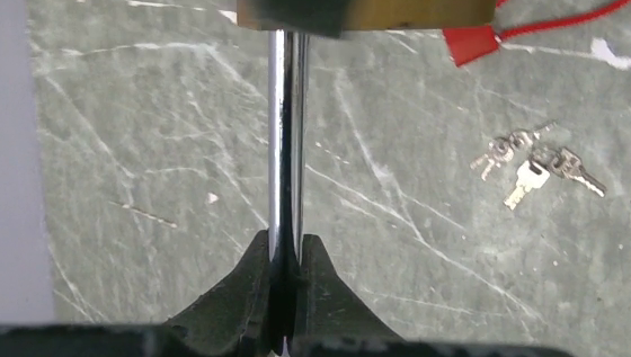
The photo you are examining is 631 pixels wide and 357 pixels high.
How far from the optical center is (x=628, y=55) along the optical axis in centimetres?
31.0

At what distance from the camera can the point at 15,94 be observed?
0.565 meters

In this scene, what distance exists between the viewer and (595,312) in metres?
0.357

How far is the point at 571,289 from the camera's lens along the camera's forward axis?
36.1cm

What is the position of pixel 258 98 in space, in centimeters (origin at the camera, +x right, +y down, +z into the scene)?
(-5.1, -7.2, 44.2)

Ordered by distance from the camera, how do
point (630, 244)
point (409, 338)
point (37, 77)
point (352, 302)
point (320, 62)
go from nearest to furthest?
1. point (352, 302)
2. point (630, 244)
3. point (320, 62)
4. point (409, 338)
5. point (37, 77)

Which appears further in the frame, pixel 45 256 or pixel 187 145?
pixel 45 256

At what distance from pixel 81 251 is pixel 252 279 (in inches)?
23.32

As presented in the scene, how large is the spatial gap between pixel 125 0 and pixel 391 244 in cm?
35.0

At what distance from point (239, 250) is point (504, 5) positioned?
1.071 ft

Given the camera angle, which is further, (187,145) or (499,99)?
(187,145)

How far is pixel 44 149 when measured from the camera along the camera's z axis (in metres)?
0.598

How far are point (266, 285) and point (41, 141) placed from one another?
0.600 m

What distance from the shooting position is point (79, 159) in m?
0.573

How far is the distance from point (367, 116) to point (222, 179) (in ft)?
0.547

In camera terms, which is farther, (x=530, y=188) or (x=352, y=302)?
(x=530, y=188)

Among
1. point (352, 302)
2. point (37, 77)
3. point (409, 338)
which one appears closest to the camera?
point (352, 302)

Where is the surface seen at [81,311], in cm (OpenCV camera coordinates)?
(-31.5, 17.9, 64.9)

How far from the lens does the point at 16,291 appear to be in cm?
62.5

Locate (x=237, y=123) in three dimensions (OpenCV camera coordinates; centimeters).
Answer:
(-7.3, -5.2, 45.9)

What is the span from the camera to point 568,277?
14.17 inches

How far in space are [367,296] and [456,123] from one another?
0.580 feet

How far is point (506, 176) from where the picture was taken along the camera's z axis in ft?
1.186
